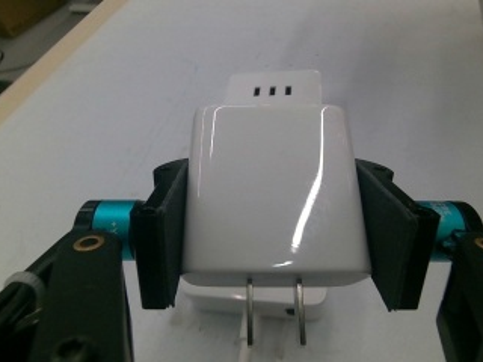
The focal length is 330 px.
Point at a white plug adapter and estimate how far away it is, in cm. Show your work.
Pixel: (273, 233)
Edges: (189, 178), (355, 178)
Size in pixels = 355 - 189 = 166 px
Real size ≈ 4.8 cm
Depth = focal length * real size / size in pixels = 330 * 4.8 / 166 = 9.5 cm
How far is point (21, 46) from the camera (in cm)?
218.7
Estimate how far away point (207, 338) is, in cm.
20.3
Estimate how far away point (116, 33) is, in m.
0.476
